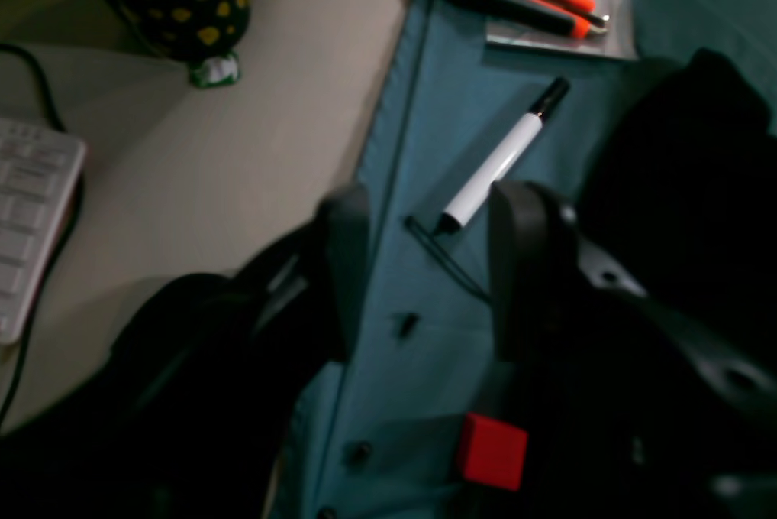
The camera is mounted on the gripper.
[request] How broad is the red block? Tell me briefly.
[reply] roughly 3.5 centimetres
